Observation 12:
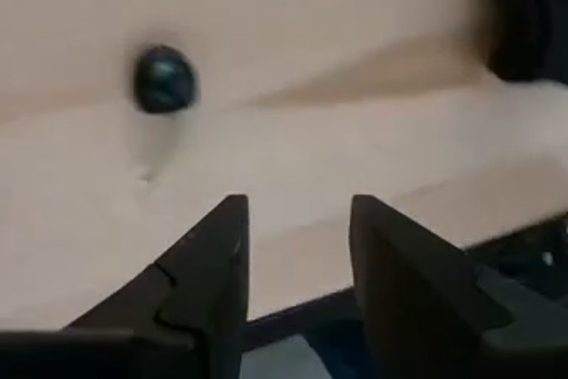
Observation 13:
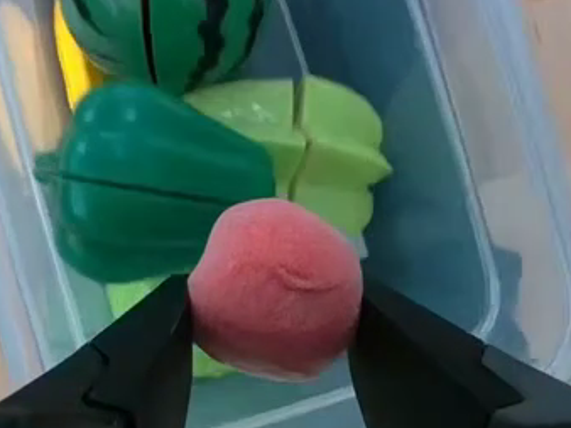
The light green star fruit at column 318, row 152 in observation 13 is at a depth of 0.16 m.
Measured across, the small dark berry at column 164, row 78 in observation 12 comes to 0.02 m.
